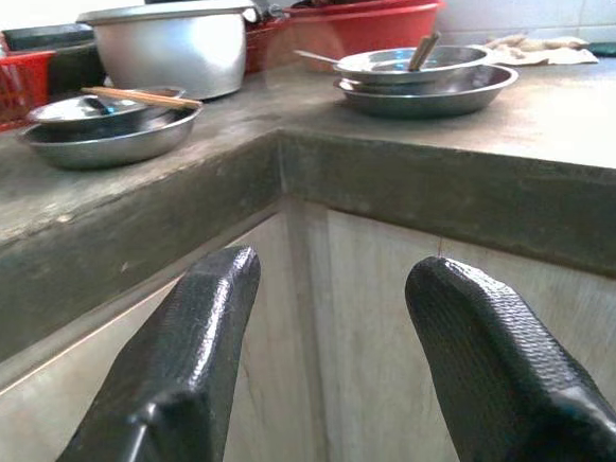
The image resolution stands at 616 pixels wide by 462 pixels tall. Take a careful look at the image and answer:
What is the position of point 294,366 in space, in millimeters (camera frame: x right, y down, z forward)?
(-19, 176, 565)

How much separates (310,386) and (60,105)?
1.537 ft

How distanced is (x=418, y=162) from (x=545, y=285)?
0.146 metres

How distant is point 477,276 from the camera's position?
8.5 cm

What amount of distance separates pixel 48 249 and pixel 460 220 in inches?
12.04

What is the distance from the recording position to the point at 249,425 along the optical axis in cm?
51.3

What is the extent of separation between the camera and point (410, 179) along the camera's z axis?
36.6 centimetres

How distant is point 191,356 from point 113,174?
32.9 centimetres

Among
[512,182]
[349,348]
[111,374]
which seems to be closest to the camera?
[111,374]

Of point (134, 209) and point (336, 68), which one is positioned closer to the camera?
point (134, 209)

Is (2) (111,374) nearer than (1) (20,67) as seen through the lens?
Yes

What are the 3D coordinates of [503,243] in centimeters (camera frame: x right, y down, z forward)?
(15.4, 1.0, 34.2)

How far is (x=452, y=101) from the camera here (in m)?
0.396

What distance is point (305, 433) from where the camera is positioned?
2.108ft

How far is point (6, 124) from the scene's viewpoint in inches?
21.48

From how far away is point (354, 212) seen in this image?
0.426 m

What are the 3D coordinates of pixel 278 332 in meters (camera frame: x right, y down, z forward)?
(-0.036, 0.121, 0.518)

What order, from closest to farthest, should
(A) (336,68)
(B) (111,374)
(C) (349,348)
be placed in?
(B) (111,374), (A) (336,68), (C) (349,348)

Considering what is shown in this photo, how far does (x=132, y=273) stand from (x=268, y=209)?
0.537 ft

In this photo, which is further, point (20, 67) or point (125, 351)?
point (20, 67)

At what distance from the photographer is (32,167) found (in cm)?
39.4

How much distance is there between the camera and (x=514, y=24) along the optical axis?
0.765 metres
